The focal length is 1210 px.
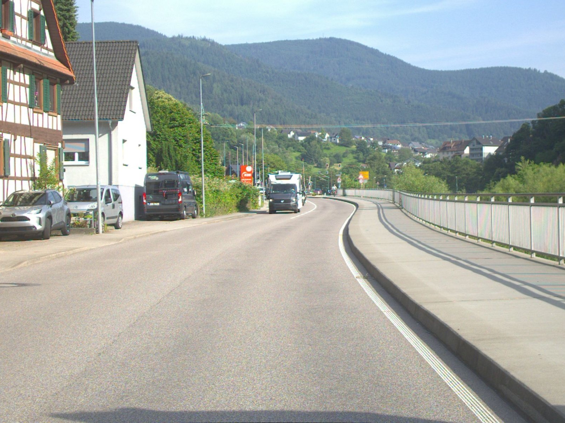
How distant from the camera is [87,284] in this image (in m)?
20.2

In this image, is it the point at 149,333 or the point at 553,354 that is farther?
the point at 149,333

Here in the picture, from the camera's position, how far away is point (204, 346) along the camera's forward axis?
40.1 ft

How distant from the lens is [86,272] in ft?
76.1

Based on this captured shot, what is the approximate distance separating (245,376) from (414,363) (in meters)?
1.71

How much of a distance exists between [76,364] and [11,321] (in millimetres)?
3932

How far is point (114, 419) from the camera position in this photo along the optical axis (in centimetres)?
824

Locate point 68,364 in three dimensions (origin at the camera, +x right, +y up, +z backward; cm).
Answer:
(-193, -137, -1088)

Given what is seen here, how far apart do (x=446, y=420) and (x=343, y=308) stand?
818 cm

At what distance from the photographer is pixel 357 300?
17602mm

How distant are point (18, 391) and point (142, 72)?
2046 inches

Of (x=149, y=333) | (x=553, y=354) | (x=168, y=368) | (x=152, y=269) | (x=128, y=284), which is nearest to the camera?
(x=553, y=354)

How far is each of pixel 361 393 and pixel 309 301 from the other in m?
8.04

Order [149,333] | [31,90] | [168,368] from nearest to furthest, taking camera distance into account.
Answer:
[168,368]
[149,333]
[31,90]

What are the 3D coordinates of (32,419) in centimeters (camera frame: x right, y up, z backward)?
(-171, -142, -828)

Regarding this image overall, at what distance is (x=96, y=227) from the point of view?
136 ft

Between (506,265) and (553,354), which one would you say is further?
(506,265)

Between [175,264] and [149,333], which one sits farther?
[175,264]

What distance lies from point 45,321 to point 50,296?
3.38 metres

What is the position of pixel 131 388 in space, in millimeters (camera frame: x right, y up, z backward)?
(-1194, -1395, -9594)

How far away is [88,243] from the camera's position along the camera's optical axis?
35.4 m

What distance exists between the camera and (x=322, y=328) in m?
13.9

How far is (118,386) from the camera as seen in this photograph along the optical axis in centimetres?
966
